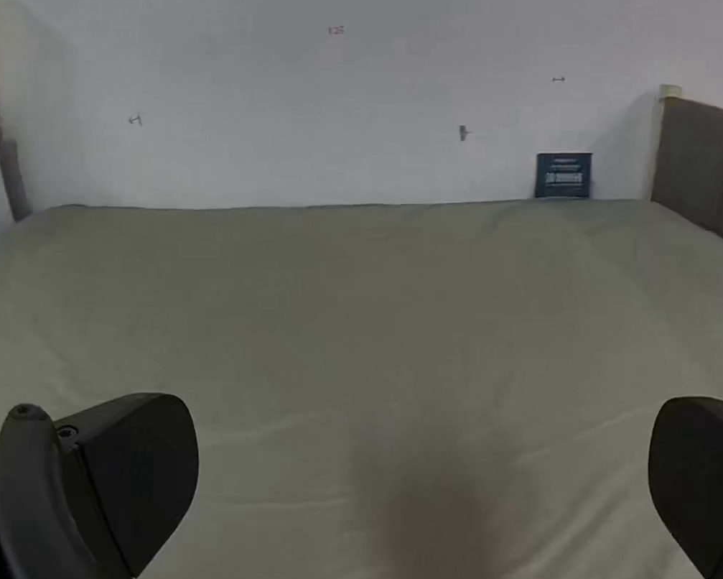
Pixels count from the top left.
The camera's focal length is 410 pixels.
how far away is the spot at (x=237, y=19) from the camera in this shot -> That's 892 mm.
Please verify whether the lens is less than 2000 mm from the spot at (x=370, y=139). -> Yep.
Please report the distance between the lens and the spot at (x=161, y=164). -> Somewhere near 1125 mm.
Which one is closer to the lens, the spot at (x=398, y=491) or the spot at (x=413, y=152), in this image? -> The closer one is the spot at (x=398, y=491).
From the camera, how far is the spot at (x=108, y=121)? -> 1064 mm, roughly.
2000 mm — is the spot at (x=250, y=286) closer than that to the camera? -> Yep.
